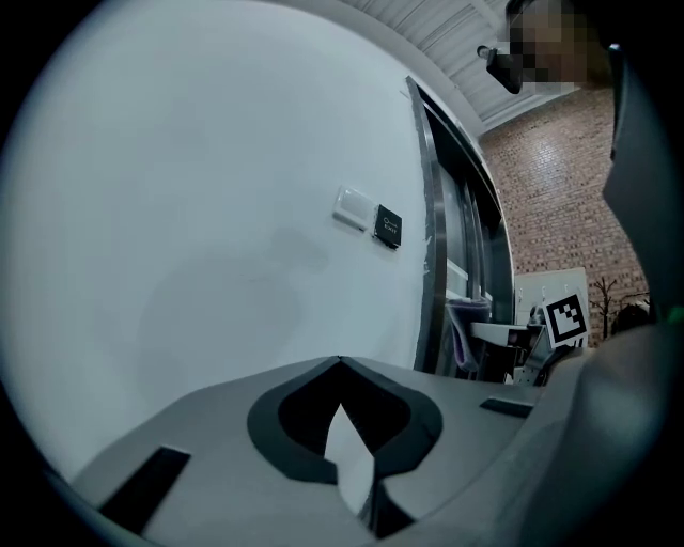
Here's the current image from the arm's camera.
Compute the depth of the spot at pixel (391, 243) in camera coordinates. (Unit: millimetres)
366mm
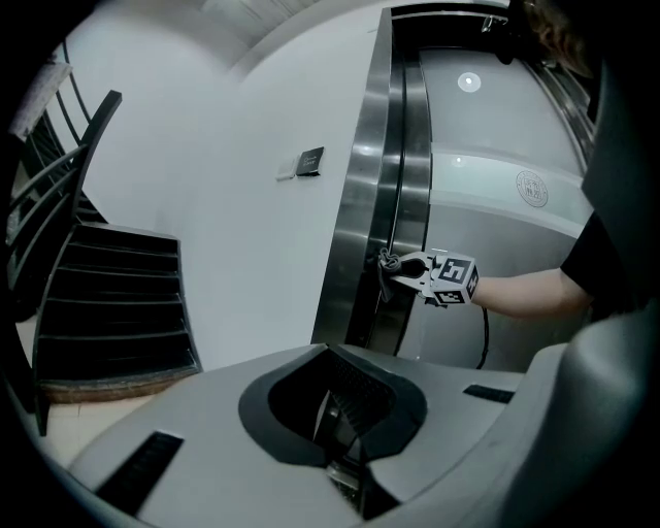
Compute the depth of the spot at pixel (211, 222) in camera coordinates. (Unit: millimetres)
793mm
